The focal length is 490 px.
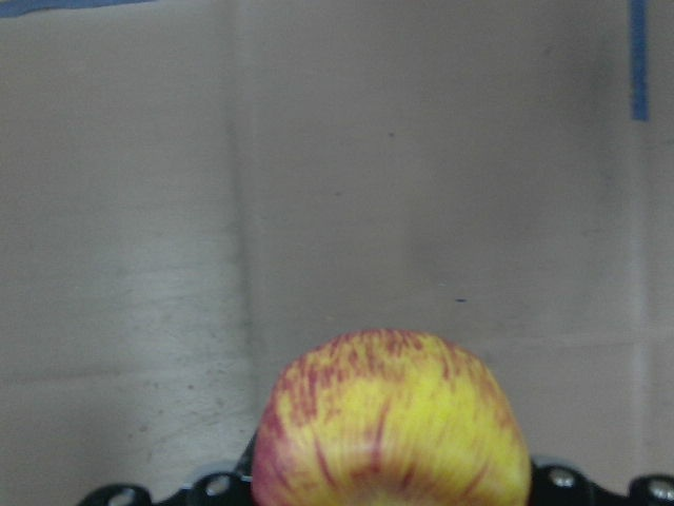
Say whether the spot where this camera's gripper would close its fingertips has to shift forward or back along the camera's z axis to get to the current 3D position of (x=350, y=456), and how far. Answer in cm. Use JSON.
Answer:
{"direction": "back", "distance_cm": 5.8}

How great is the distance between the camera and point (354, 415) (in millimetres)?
104

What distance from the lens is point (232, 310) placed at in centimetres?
30.8

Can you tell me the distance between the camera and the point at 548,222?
30.3 centimetres

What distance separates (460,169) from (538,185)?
0.161ft

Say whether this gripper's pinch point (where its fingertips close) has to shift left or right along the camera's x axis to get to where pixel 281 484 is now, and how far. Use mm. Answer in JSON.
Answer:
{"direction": "left", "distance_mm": 24}

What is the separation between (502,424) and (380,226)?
20.1cm

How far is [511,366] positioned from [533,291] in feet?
0.162

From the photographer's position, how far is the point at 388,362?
4.43 inches

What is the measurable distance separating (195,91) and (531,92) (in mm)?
205

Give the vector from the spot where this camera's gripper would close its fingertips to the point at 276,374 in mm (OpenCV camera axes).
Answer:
(-52, 19, 150)

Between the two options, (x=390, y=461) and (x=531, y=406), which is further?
(x=531, y=406)

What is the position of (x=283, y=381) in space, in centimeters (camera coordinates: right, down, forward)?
(-1.4, 3.2, 12.3)

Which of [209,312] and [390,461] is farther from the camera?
[209,312]

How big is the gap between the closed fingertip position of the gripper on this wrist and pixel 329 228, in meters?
0.163

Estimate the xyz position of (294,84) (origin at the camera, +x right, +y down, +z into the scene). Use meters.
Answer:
(-0.027, -0.102, 0.299)

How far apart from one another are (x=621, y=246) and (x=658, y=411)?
0.360ft

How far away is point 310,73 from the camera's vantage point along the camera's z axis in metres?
0.298

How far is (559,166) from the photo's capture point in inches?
11.84

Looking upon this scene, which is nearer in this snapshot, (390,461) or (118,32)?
(390,461)

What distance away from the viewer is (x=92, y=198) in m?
0.304

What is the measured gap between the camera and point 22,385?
0.313m

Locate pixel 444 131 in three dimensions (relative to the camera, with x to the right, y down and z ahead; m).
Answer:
(0.065, -0.075, 0.300)

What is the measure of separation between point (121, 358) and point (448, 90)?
264mm

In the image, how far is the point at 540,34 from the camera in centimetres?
29.5
